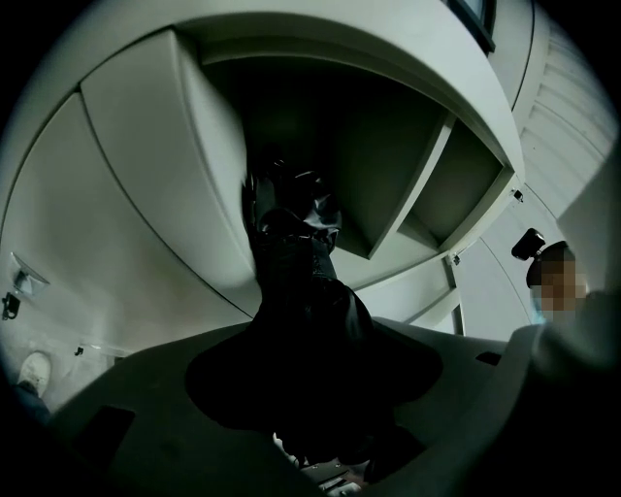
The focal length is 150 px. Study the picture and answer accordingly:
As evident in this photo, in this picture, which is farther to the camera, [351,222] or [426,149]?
[351,222]

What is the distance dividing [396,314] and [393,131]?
0.983ft

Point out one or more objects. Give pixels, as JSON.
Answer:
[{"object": "umbrella", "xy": [291, 261]}]

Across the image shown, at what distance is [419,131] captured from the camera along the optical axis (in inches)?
4.79

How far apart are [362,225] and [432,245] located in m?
0.217

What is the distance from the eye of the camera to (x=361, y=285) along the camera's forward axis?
24.4 centimetres

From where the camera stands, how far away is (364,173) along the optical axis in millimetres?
244

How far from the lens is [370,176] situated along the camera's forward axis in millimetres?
232

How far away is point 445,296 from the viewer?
26.8 cm

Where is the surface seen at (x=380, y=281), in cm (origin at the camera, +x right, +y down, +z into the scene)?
(12.5, 6.3, 25.0)

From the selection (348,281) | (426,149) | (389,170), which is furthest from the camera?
(348,281)

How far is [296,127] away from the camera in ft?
1.090

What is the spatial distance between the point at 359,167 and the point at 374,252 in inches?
6.58

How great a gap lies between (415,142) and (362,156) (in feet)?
0.387

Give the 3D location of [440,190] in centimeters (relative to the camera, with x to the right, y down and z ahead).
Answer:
(31.8, -14.3, 28.3)

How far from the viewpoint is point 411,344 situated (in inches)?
2.57

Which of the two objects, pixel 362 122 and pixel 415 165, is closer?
pixel 415 165

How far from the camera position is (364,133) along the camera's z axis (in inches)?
8.45
